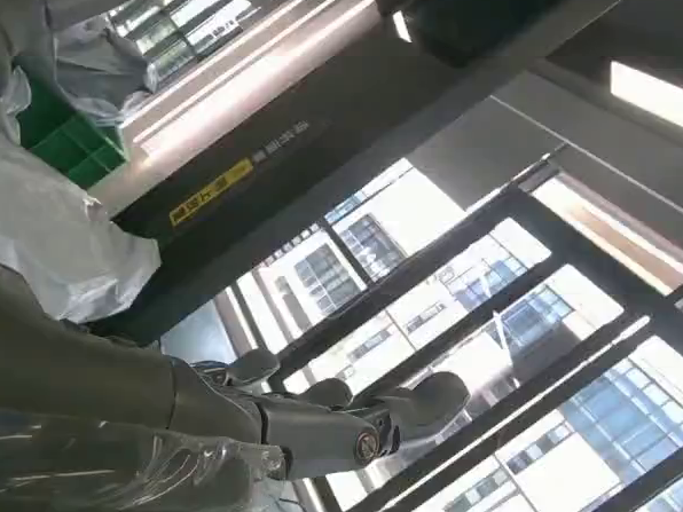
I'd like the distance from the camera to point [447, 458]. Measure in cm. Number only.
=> 263.1
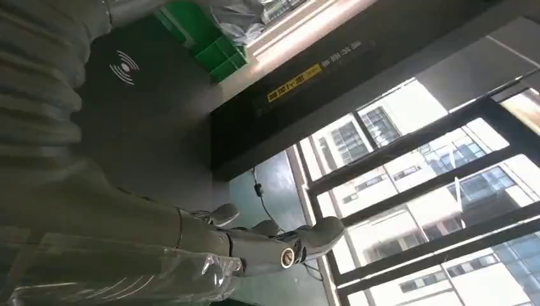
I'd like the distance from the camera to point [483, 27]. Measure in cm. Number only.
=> 31.1
